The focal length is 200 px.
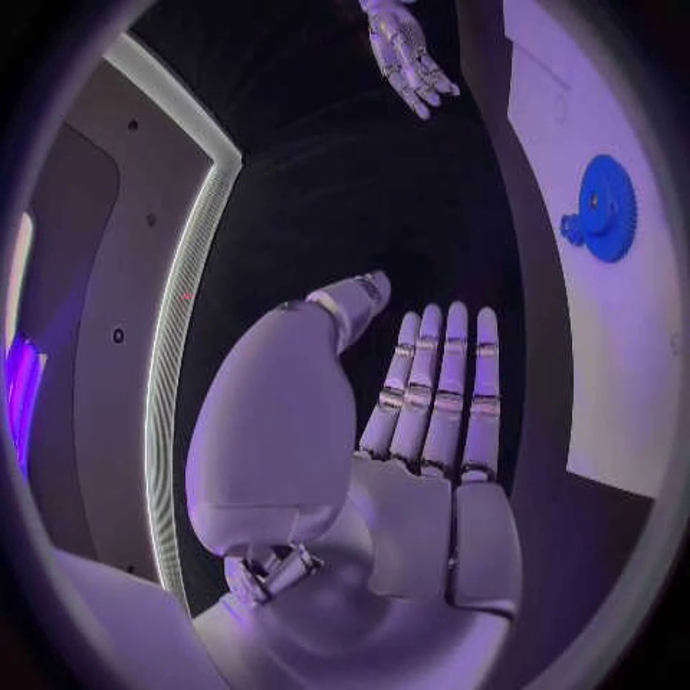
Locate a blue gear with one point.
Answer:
(605, 210)

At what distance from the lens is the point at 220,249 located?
4.075 ft

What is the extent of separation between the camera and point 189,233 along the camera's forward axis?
1.176 metres

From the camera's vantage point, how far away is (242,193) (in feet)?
4.076

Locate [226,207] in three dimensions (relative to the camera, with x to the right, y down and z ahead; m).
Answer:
(-1.058, -0.959, 1.345)

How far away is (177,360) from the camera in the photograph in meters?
1.148

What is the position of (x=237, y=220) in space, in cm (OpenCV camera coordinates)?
(-80.1, -72.7, 118.1)

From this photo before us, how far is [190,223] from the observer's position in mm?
1161

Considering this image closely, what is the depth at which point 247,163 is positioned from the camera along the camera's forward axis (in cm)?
131.9

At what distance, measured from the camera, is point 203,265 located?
136.2 centimetres

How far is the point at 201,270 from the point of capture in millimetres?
1366
